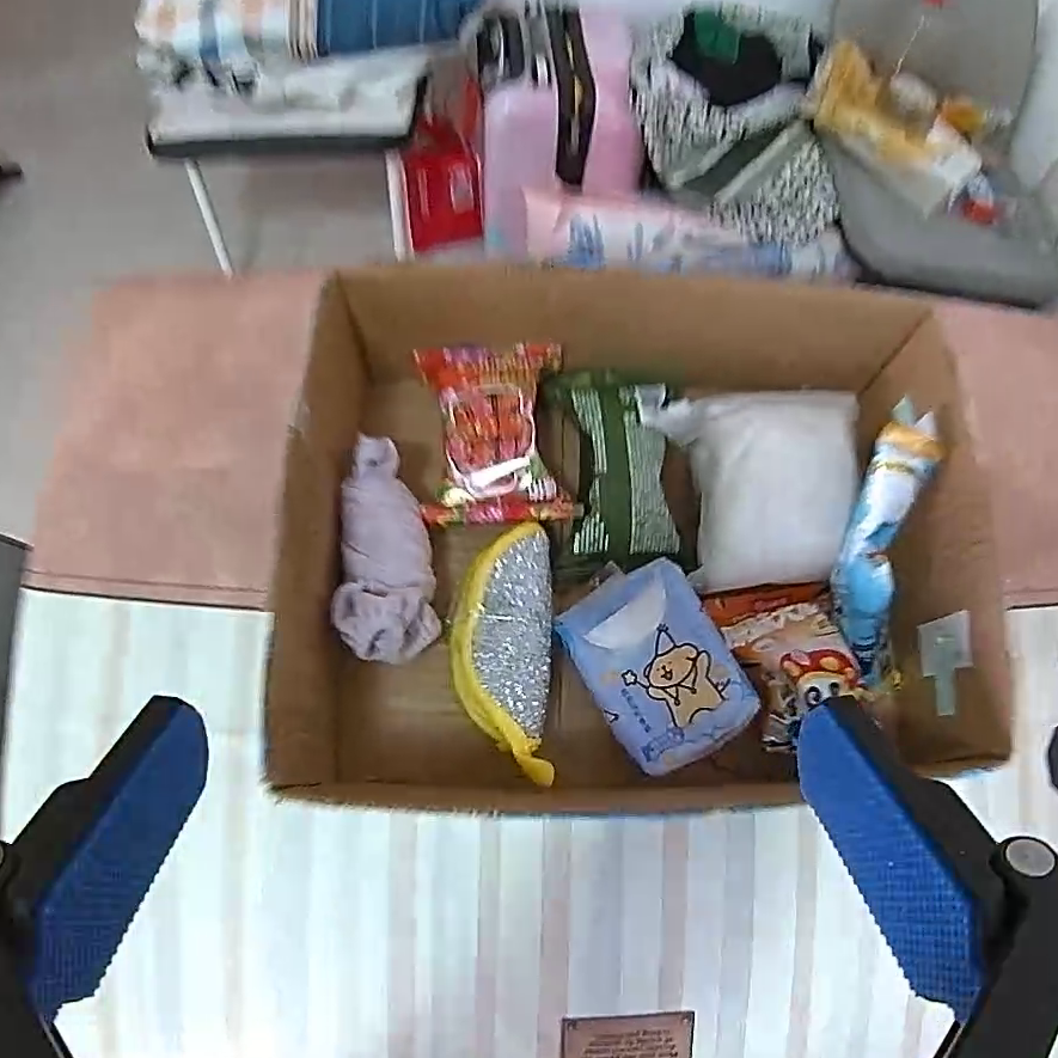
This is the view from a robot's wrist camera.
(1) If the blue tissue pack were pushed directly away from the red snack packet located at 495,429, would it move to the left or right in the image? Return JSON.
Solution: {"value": "right"}
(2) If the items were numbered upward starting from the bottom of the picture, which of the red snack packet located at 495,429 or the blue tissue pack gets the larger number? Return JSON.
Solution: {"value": "the red snack packet"}
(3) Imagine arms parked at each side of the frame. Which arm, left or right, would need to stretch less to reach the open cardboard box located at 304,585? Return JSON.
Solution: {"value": "left"}
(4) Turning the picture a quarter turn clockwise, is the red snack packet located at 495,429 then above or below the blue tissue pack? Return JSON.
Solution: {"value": "above"}
